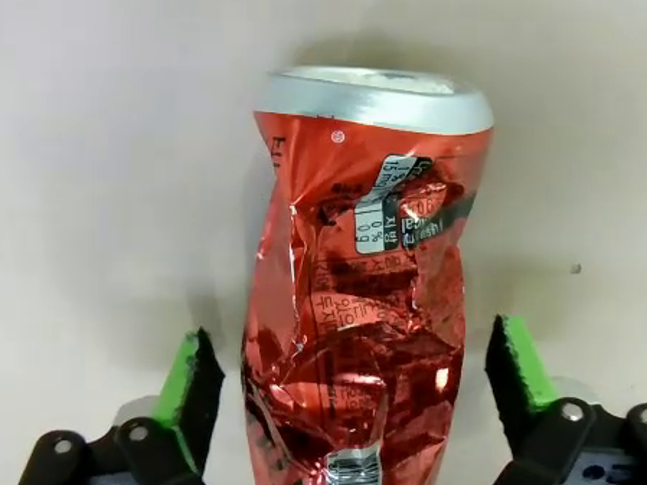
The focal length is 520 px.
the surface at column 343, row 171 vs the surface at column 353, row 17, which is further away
The surface at column 353, row 17.

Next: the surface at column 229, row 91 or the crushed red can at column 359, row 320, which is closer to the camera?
The crushed red can at column 359, row 320.

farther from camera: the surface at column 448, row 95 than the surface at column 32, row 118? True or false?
False.

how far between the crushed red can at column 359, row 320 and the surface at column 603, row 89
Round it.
4 inches.

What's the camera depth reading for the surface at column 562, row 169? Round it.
5 inches.

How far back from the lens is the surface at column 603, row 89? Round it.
5 inches.

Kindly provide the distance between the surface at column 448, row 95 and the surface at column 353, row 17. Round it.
2 inches.

